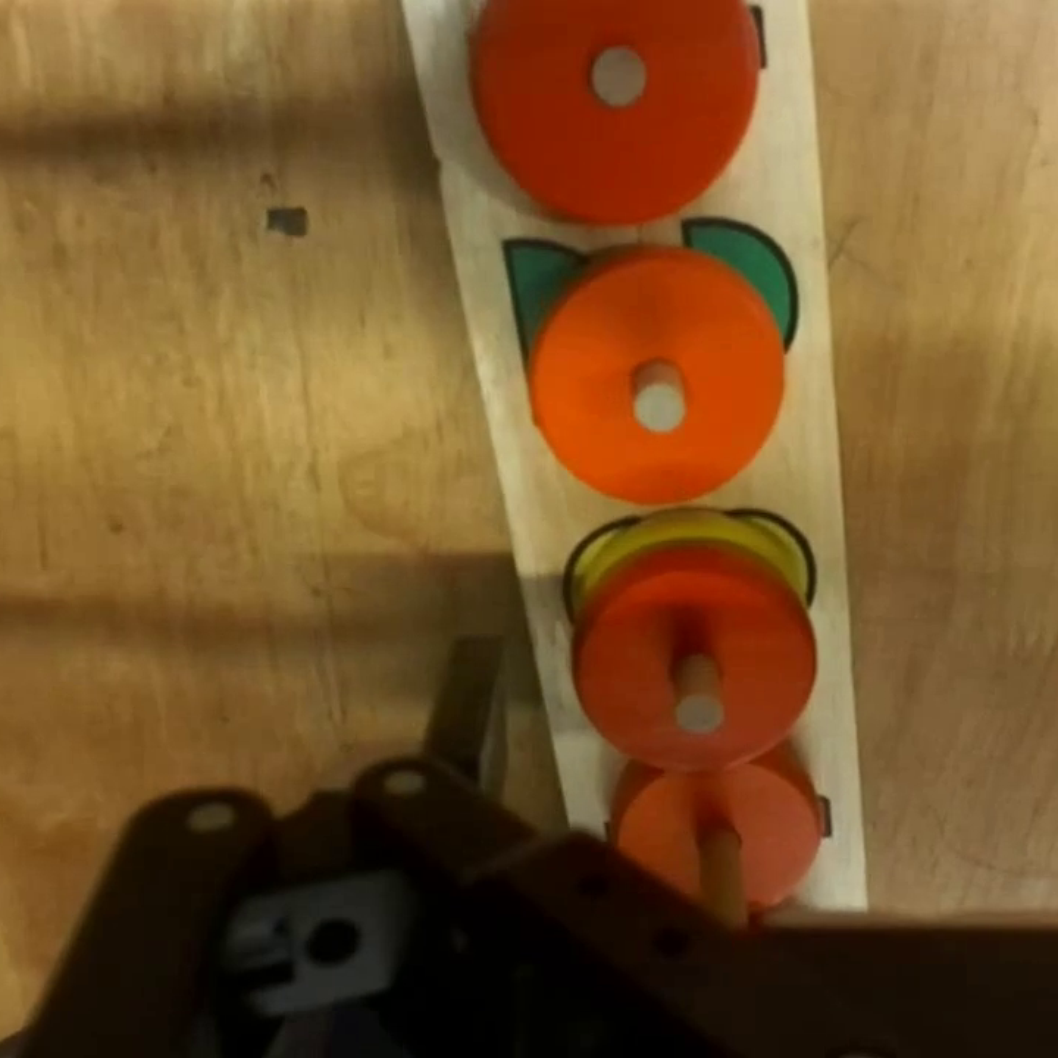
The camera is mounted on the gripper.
1. Suppose you stand behind the camera facing the same way. Which shoulder, right or left, is the narrow peg board seen at (x=763, y=196) farther from?
Left.
2. Which of the orange circle seen at (x=659, y=306) or the red-orange circle seen at (x=698, y=600) sits with a smaller gap to the image's lower border?
The red-orange circle.
3. For the red-orange circle seen at (x=698, y=600) to come early in a sideways sweep across the picture, which side should the sweep start on, left or right?
Right.
4. Calling sorted(objects, key=lambda o: o.y) on pixel coordinates with y pointing down, which is last, the red-orange circle seen at (x=698, y=600) or the orange circle seen at (x=659, y=306)?
The red-orange circle.
5. Scanning this image left to right, as in English, would you reach the narrow peg board seen at (x=763, y=196) before or after the centre?
After.
